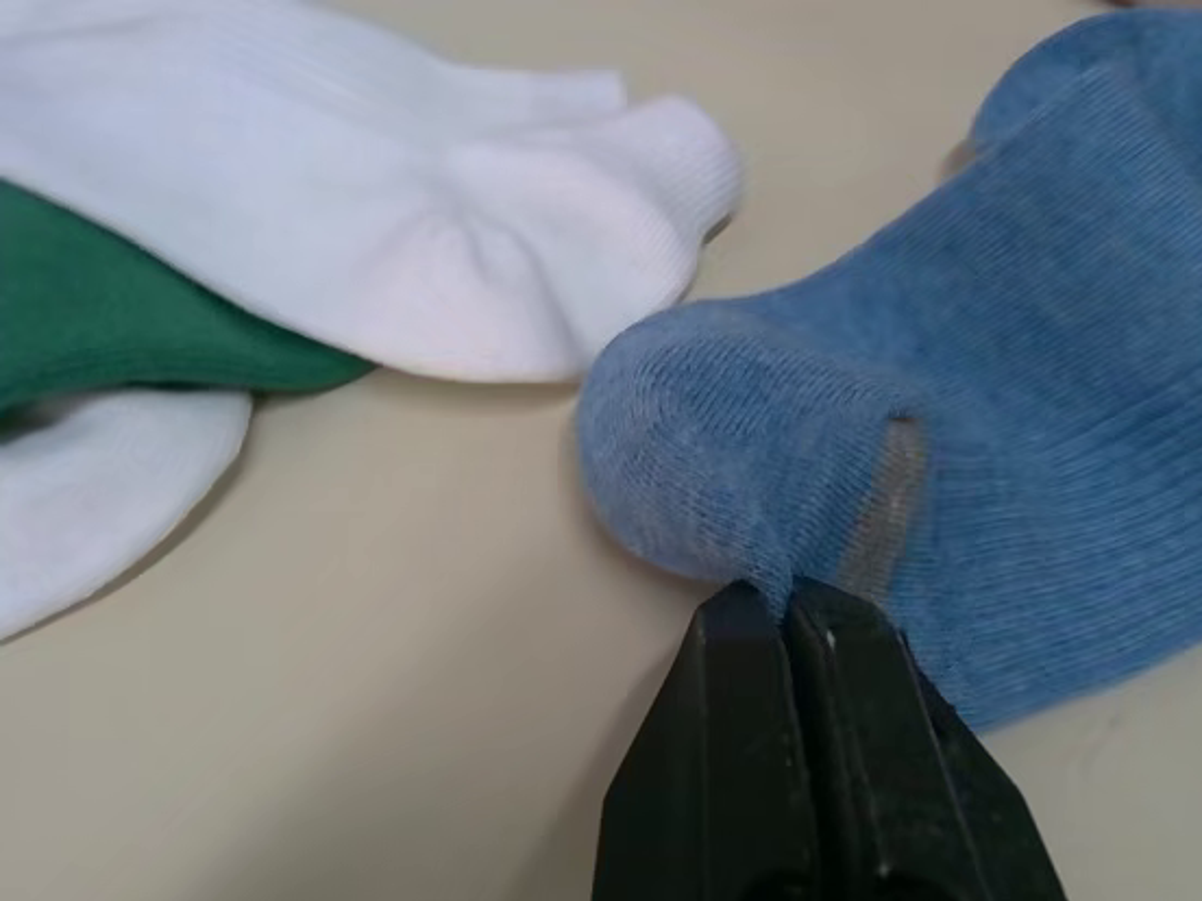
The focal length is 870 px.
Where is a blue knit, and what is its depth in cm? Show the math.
Location: (1120, 364)
Edges: (906, 216), (1199, 640)
Apparent size = √((1199 - 906)² + (640 - 216)²) = 515 px
True size ≈ 7.7 cm
Distance = focal length · true size / apparent size = 870 · 7.7 / 515 = 13.0 cm
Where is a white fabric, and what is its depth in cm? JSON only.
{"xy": [371, 190], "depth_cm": 13.6}
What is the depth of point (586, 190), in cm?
14.6
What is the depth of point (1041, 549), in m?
0.11
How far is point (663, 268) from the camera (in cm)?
14.2
